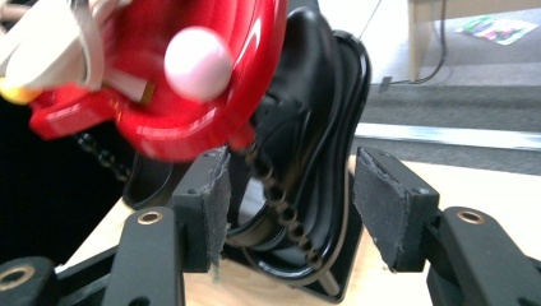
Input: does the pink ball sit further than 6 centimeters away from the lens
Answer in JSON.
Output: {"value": true}
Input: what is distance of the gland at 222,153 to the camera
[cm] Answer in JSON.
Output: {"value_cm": null}
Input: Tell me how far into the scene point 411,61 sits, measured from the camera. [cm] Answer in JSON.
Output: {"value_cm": 147.9}
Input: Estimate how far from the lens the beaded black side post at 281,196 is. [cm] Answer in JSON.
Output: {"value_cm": 20.3}
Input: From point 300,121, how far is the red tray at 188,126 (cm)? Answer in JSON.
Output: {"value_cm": 14.9}
